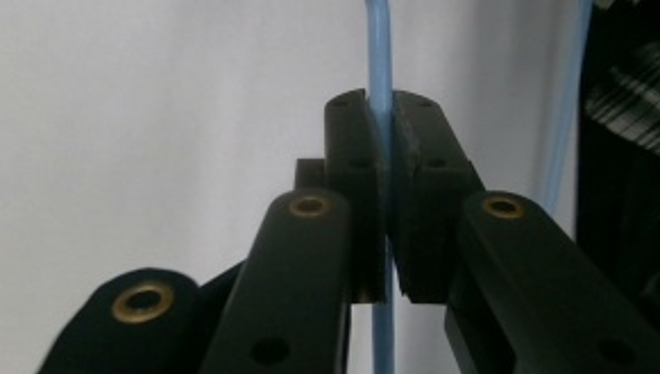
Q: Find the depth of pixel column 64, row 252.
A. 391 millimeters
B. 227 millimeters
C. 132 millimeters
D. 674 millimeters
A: B.
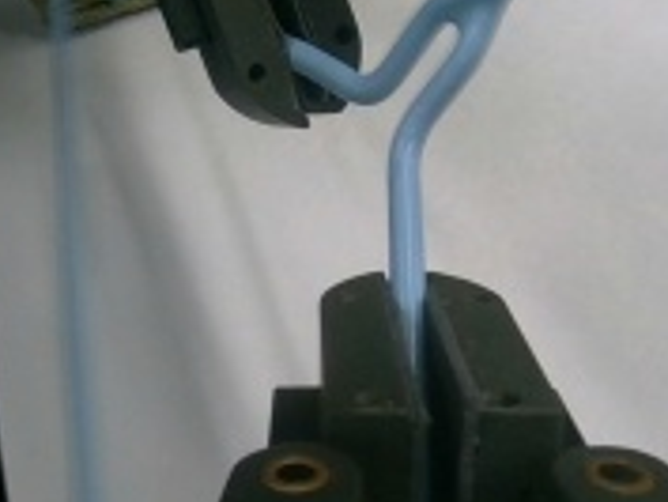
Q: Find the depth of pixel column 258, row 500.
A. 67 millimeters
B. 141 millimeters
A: A.
